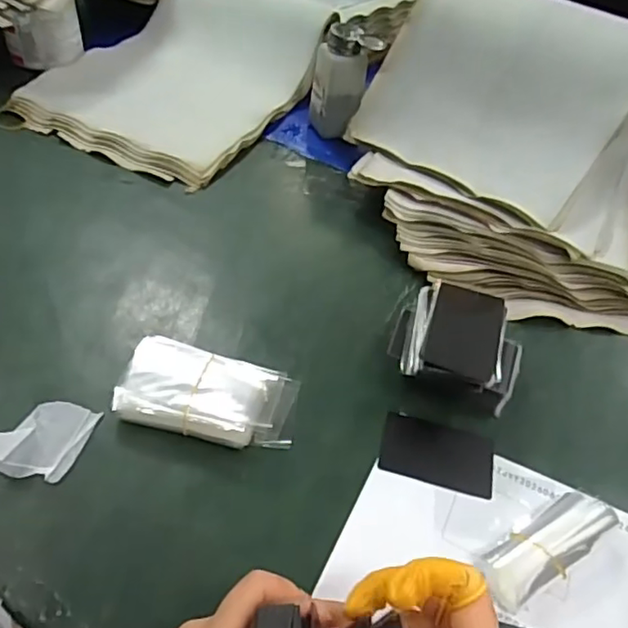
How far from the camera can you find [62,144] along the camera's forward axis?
0.681 m

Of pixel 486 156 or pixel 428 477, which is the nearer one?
pixel 428 477

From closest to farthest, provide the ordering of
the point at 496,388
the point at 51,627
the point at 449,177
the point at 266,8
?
the point at 51,627, the point at 496,388, the point at 449,177, the point at 266,8

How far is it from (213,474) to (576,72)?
1.762ft

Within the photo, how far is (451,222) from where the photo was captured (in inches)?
23.01

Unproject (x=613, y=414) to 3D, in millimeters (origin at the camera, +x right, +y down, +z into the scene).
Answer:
(249, 84, 491)

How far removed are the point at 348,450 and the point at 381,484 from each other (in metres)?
0.033

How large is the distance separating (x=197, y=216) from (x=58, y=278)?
0.501 feet

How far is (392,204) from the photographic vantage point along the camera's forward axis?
1.958 feet

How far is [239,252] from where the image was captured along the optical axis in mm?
570

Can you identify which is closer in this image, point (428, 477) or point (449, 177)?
point (428, 477)

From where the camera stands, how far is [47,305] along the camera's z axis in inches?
19.72

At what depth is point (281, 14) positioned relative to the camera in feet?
2.832

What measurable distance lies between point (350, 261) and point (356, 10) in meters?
0.485

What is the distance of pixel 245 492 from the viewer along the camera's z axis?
40.4cm

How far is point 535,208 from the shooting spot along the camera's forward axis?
1.971 ft

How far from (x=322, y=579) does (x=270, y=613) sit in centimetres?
10.0

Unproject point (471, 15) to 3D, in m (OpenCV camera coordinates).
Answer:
(0.167, -0.317, 0.627)

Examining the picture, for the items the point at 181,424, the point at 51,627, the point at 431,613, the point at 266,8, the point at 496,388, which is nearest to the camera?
the point at 431,613

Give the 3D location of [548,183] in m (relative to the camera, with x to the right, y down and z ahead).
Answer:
(0.242, -0.135, 0.610)

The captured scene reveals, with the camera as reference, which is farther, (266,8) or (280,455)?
(266,8)

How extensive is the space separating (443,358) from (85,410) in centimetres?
28.3

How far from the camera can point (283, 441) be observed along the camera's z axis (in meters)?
0.429
